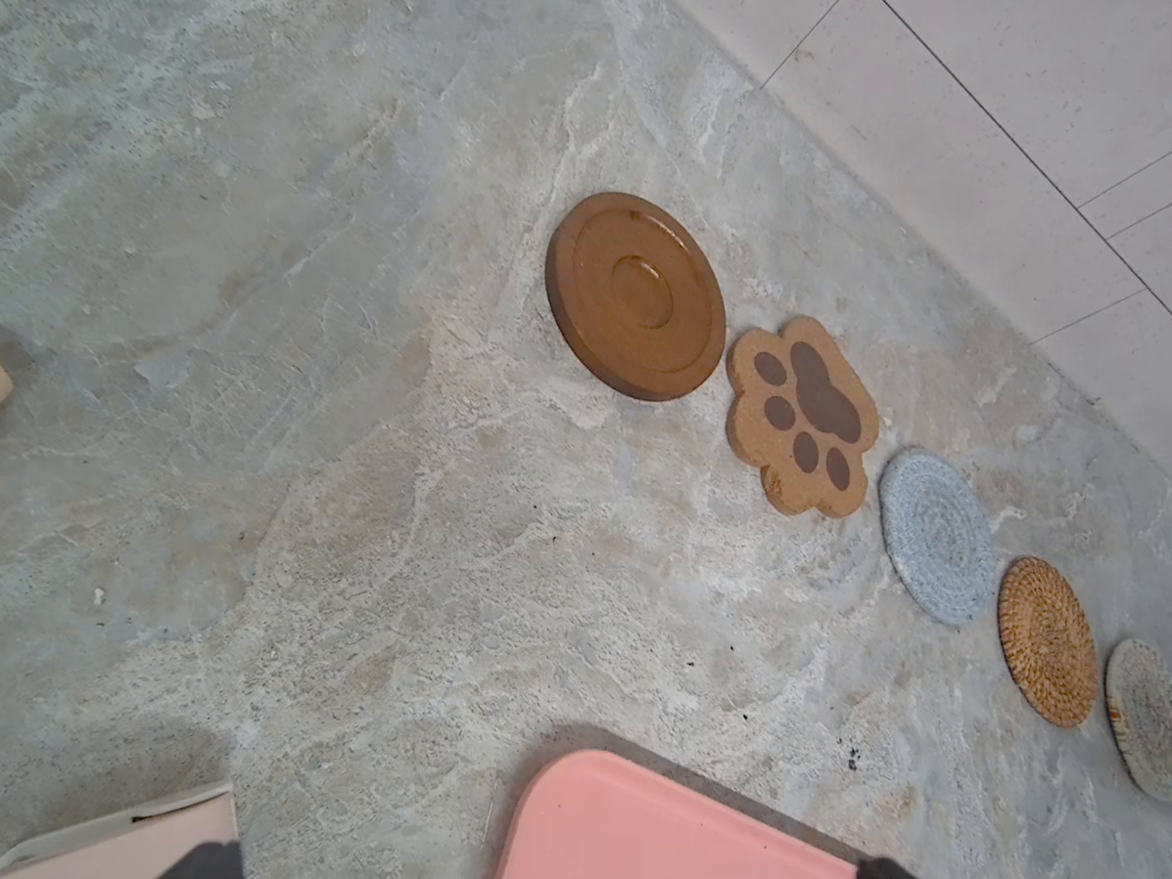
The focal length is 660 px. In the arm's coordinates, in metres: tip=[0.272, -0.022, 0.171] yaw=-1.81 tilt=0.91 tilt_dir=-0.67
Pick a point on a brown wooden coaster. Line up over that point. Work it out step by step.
Brown wooden coaster: pixel (635, 297)
Where the gripper would land: (337, 783)
Offset right in the image ~ 0.131 m
Offset up in the image ~ 0.221 m
Image right, in the arm's axes = (cos(yaw), sin(yaw)) = (cos(-1.81), sin(-1.81)) = (-0.237, -0.972)
Image up, in the arm's axes = (-sin(yaw), cos(yaw)) = (0.972, -0.237)
Move = offset right * image right + offset up * image up = 0.131 * (-0.237, -0.972) + 0.221 * (0.972, -0.237) = (0.184, -0.180) m
New position = tip + move = (0.272, -0.022) + (0.184, -0.180) = (0.456, -0.202) m
Length of the move = sqrt(0.184**2 + (-0.180)**2) = 0.257 m
Lined up to begin with (within 0.02 m)? 0.257 >= 0.02, so no
